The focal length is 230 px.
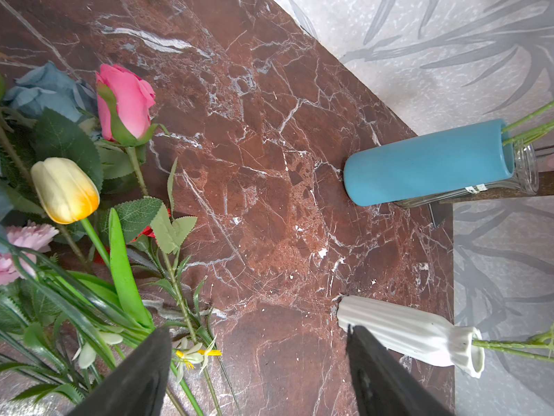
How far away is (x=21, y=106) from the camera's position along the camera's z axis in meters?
0.146

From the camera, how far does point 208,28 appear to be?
31.7cm

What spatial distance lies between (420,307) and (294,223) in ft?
1.462

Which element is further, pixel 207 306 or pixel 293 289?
pixel 293 289

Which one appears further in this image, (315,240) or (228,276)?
(315,240)

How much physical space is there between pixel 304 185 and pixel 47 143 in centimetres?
32.4

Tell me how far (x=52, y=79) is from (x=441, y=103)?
29.12 inches

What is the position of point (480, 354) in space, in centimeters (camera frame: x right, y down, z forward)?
(24.5, 16.5, 30.0)

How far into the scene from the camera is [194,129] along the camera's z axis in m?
0.291

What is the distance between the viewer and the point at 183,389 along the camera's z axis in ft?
0.812

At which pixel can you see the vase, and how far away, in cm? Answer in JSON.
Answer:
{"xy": [407, 335], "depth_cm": 32.4}

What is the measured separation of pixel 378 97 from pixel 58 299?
652mm

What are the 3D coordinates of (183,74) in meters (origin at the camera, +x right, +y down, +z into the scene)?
(-0.121, -0.160, 0.289)

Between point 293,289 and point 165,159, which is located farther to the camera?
point 293,289

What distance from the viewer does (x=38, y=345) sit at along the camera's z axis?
0.146 m

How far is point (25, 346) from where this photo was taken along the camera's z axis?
14.2 cm

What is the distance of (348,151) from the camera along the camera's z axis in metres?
0.484

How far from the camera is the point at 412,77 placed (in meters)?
0.543
